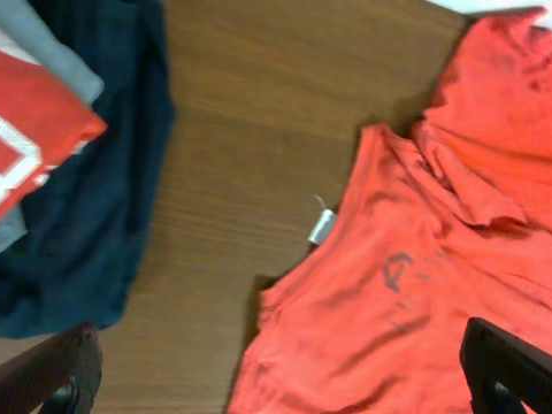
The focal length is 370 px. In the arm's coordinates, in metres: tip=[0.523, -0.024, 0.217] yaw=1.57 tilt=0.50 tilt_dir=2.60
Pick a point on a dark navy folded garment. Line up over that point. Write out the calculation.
Dark navy folded garment: pixel (87, 230)
Spot straight below the gripper: (210, 239)
Error right in the image ≈ -0.084 m
Error up in the image ≈ 0.013 m
Image right, in the arm's axes = (cos(yaw), sin(yaw)) = (cos(1.57), sin(1.57)) = (0.001, 1.000)
Image up, in the arm's axes = (-sin(yaw), cos(yaw)) = (-1.000, 0.001)
Move = error right × image right + error up × image up = -0.084 × (0.001, 1.000) + 0.013 × (-1.000, 0.001) = (-0.013, -0.084) m
New position = tip + move = (0.523, -0.024) + (-0.013, -0.084) = (0.510, -0.108) m
Length of the move = √((-0.013)² + (-0.084)²) = 0.085 m
Already lined up (within 0.02 m)? 0.085 ≥ 0.02, so no
